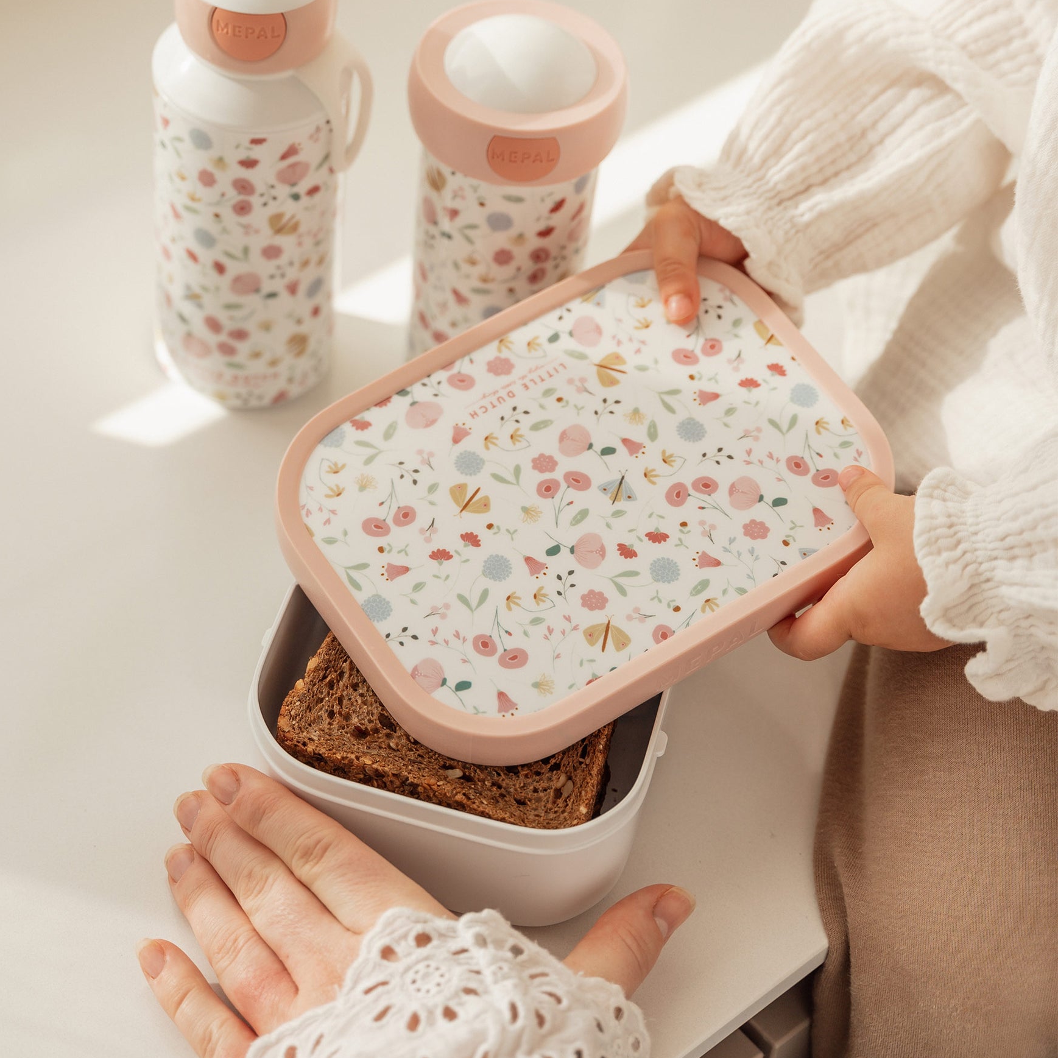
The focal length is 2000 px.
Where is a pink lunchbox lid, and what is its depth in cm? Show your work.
Location: (631, 456)
Opposite edges: (328, 622), (845, 385)
Size in pixels = √((845 - 328)² + (622 - 385)²) = 569 px
Real size ≈ 18.6 cm
Depth = focal length × real size / size in pixels = 2000 × 18.6 / 569 = 65.4 cm
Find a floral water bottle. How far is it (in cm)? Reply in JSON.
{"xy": [252, 160], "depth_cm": 68.6}
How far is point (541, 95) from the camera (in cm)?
68.7
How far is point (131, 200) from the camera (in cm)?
84.8
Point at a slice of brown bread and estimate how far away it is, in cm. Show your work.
Location: (421, 772)
Opposite edges: (281, 708), (598, 805)
Size in pixels = √((598 - 281)² + (805 - 708)²) = 332 px
Real size ≈ 10.7 cm
Depth = focal length × real size / size in pixels = 2000 × 10.7 / 332 = 64.5 cm
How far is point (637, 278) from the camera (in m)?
0.721
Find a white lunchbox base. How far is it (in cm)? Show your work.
Location: (452, 834)
Opposite edges: (250, 710), (619, 873)
Size in pixels = √((619 - 250)² + (873 - 710)²) = 403 px
Real size ≈ 12.8 cm
Depth = focal length × real size / size in pixels = 2000 × 12.8 / 403 = 63.5 cm
